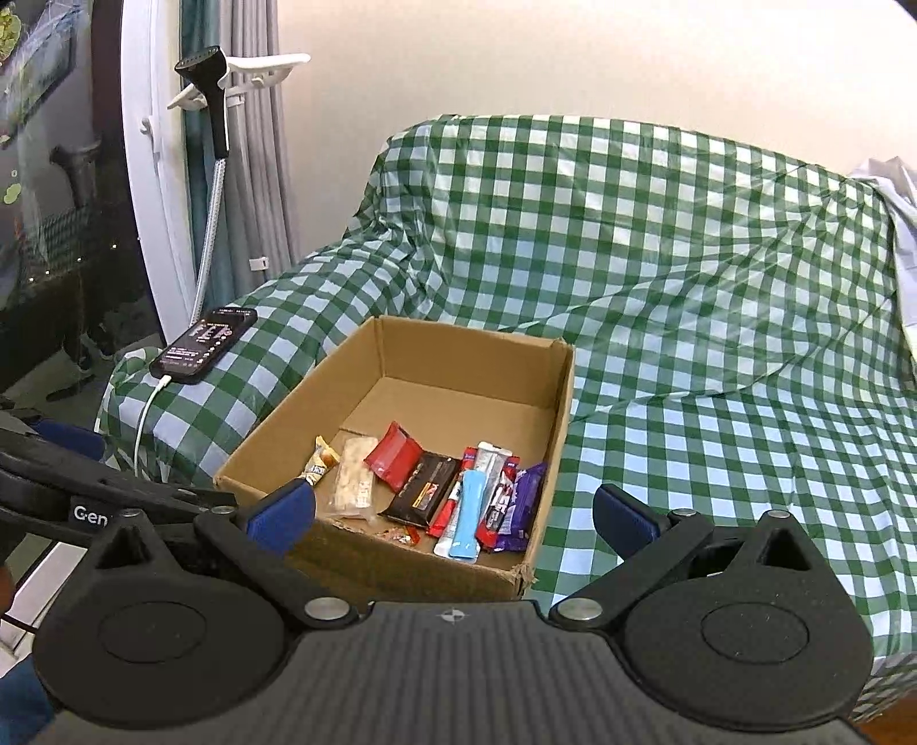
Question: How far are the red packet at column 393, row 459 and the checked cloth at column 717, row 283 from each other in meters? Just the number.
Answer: 0.631

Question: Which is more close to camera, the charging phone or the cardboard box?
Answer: charging phone

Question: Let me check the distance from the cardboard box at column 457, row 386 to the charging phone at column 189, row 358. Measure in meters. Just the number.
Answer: 0.360

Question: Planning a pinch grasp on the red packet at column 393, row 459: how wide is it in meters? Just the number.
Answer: 0.048

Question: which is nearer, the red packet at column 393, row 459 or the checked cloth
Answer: red packet

